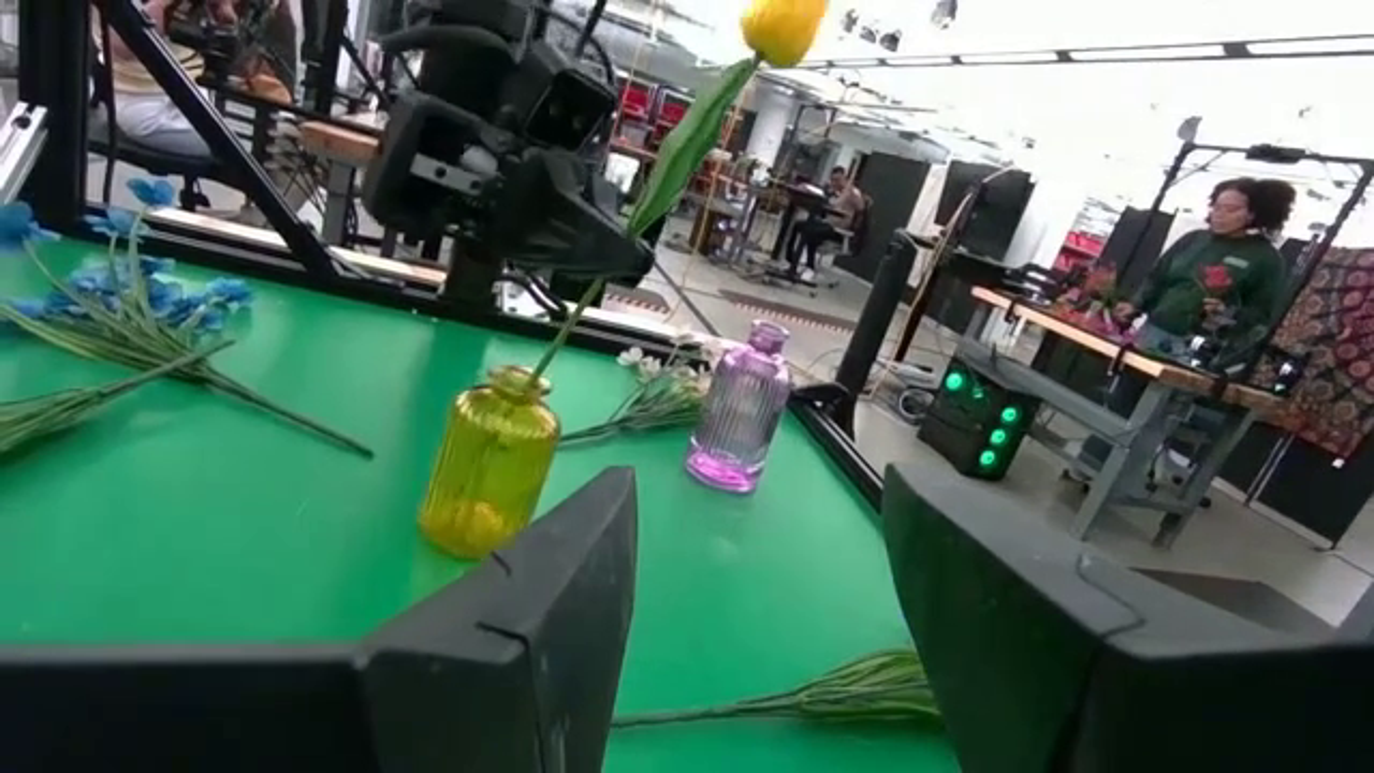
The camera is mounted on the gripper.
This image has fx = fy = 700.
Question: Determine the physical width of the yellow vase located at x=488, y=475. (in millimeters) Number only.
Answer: 57

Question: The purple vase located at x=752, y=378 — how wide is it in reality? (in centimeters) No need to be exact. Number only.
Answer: 6

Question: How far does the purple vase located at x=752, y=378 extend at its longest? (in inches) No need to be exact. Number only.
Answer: 5

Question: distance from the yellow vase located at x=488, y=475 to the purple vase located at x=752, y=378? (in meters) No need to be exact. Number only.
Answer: 0.23

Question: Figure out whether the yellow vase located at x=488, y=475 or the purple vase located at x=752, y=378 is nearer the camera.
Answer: yellow vase

